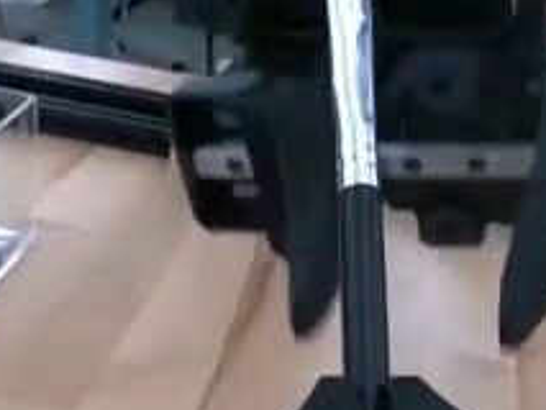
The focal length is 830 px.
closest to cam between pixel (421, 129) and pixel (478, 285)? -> Pixel (421, 129)
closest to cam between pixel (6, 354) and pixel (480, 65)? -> Pixel (480, 65)
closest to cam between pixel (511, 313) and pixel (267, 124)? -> Pixel (511, 313)
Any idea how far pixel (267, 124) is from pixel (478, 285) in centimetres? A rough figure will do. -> 26 cm
